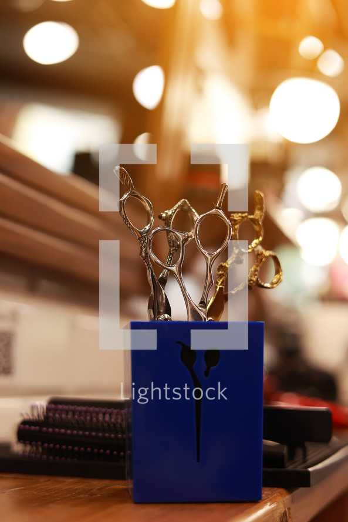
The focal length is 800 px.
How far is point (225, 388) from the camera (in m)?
0.45
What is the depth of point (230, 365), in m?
0.45
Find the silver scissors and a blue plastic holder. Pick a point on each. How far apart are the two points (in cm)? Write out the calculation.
Silver scissors: at (142, 236), depth ~ 47.2 cm
Blue plastic holder: at (192, 421), depth ~ 44.7 cm
Gap across the image ~ 10.8 cm
Depth gap = 47.2 - 44.7 = 2.5 cm
Straight-line distance = sqrt(gap across the image**2 + depth gap**2) = sqrt(10.8**2 + 2.5**2) = 11.1 cm
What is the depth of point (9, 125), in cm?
68.8
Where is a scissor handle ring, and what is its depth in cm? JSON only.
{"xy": [226, 237], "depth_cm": 47.7}
